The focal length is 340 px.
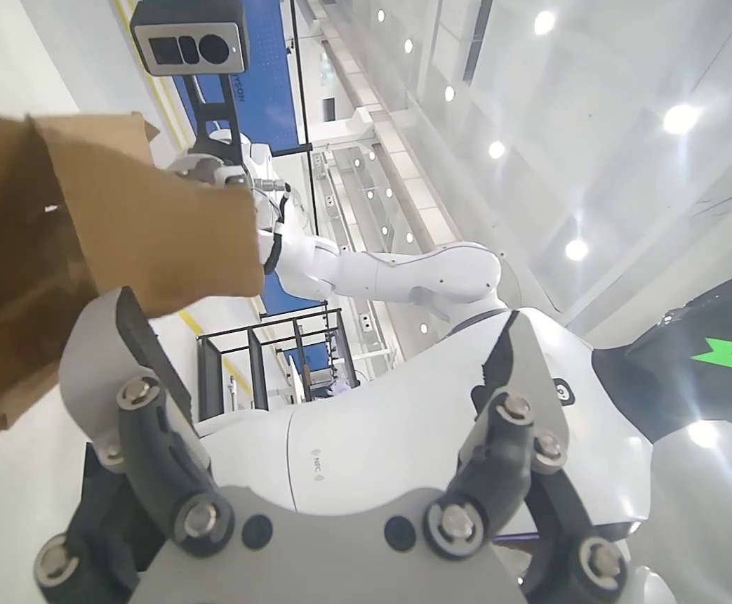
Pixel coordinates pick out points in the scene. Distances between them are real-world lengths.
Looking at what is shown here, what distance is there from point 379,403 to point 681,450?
4.170 metres

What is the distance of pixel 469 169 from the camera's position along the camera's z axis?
5.148 meters

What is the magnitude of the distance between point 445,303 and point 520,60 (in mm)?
4605

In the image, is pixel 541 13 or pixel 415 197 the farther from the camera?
pixel 415 197

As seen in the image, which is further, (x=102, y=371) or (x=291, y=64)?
(x=291, y=64)

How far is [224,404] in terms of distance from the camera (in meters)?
2.542

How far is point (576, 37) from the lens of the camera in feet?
10.714

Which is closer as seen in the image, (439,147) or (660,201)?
(660,201)

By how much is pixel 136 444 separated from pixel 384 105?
7.162m

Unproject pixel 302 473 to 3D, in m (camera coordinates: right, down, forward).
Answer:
(-0.083, 0.225, 0.436)

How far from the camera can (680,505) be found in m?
3.210

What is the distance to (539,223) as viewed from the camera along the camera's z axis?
4.385 m

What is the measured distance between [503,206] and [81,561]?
5306 millimetres

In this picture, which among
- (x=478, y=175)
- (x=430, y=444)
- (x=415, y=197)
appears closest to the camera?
(x=430, y=444)

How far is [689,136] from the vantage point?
280.7 cm

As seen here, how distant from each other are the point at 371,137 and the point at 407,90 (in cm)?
97.5

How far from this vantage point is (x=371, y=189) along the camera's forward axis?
628.0 cm

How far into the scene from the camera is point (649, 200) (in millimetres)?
3254

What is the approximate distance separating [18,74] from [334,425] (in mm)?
557

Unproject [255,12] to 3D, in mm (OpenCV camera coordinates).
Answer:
(-777, -2077, 2217)

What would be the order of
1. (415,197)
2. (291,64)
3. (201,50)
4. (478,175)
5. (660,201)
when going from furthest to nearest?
1. (415,197)
2. (478,175)
3. (660,201)
4. (291,64)
5. (201,50)

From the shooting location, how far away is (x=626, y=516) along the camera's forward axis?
36.4cm

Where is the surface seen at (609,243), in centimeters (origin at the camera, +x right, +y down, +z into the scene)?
(257.8, -62.1, 370.6)
